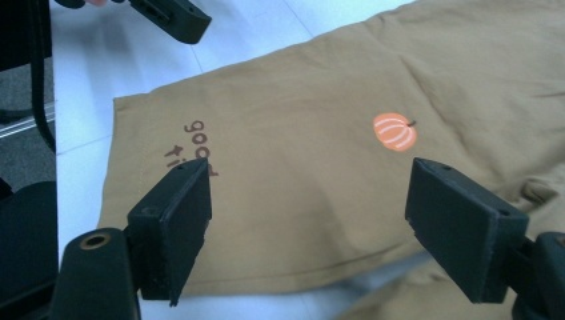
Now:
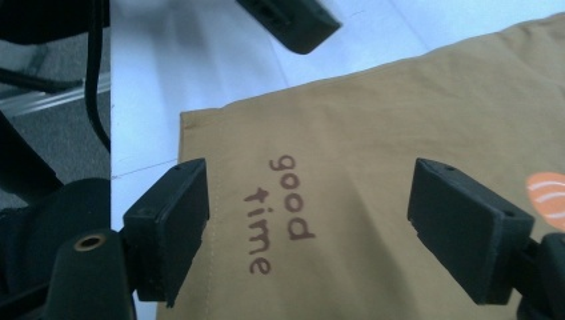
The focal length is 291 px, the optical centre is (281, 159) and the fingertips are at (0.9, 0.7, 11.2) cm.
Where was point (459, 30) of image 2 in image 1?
[337, 21]
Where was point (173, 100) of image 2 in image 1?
[105, 91]
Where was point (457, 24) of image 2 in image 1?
[336, 17]
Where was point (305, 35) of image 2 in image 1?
[189, 28]
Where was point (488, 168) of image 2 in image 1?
[349, 116]
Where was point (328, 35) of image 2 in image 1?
[206, 27]
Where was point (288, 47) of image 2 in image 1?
[177, 38]
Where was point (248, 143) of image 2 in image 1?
[168, 115]
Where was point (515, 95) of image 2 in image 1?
[370, 63]
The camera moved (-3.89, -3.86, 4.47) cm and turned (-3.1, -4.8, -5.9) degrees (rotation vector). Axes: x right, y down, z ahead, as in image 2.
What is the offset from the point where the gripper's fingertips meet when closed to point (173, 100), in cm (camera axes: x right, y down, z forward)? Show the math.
Match in image 1: (105, 91)
Lens distortion: small
Without the rotation = (105, 91) rotated by (3.1, 4.8, 5.9) degrees = (143, 62)
Parallax in y = 62 - 100 = -38 px
Pixels from centre = 62 - 159 = -97 px
Depth = (focal length * move down - pixels from centre * move ahead) / parallax = (291 * (-3.86) - (-97) * 4.47) / (-38) = (-1123.26 - (-433.59)) / (-38) = -689.67 / (-38) = 18.1 cm
Right of the camera = (x - centre x) * depth / focal length = (173 - 281) * 18.1 / 291 = -6.7 cm
Down from the camera = (y - centre y) * depth / focal length = (100 - 159) * 18.1 / 291 = -3.7 cm
Offset = (right, down, depth) - fingertips = (-6.7, -3.7, 18.1) - (0.9, 0.7, 11.2) = (-7.6, -4.4, 6.9) cm
If I closed now, would that point be between the fingertips? no
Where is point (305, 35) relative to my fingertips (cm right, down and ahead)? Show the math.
Match in image 1: (189, 28)
Lens distortion: small
Without the rotation = (189, 28) rotated by (3.1, 4.8, 5.9) degrees = (228, 4)
Parallax in x = 228 - 305 = -77 px
Pixels from centre = 228 - 281 = -53 px
Depth = (focal length * move right - pixels from centre * move ahead) / parallax = (291 * (-3.89) - (-53) * 4.47) / (-77) = (-1131.99 - (-236.91)) / (-77) = -895.08 / (-77) = 11.6 cm
Right of the camera = (x - centre x) * depth / focal length = (305 - 281) * 11.6 / 291 = 1.0 cm
Down from the camera = (y - centre y) * depth / focal length = (35 - 159) * 11.6 / 291 = -4.9 cm
Offset = (right, down, depth) - fingertips = (1.0, -4.9, 11.6) - (0.9, 0.7, 11.2) = (0.1, -5.6, 0.4) cm
If I closed now, would that point be between the fingertips? no
